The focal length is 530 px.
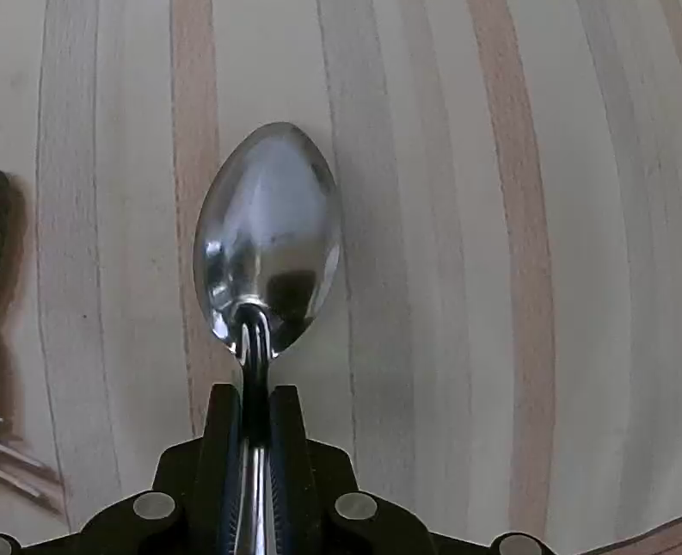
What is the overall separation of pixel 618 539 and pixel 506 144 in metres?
0.12

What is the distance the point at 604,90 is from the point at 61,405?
0.572ft

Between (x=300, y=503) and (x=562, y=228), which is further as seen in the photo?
(x=562, y=228)

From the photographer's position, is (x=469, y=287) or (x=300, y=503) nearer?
(x=300, y=503)

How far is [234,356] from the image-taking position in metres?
0.12

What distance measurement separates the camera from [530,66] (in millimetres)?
135

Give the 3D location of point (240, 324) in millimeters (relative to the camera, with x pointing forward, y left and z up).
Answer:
(115, 22, -11)

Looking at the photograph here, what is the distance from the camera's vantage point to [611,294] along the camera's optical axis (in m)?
0.14

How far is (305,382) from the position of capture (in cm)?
12.5

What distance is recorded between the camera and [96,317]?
11.9cm

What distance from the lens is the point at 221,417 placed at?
0.10m

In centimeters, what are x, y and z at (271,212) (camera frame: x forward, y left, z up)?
(11.8, 1.6, 1.5)

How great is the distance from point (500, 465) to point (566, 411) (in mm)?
23

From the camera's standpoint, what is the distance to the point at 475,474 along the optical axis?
13.0 centimetres

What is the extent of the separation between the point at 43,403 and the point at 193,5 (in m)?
0.11

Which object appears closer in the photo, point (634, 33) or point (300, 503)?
point (300, 503)

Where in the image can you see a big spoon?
(268, 242)

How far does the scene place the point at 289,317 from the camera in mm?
118
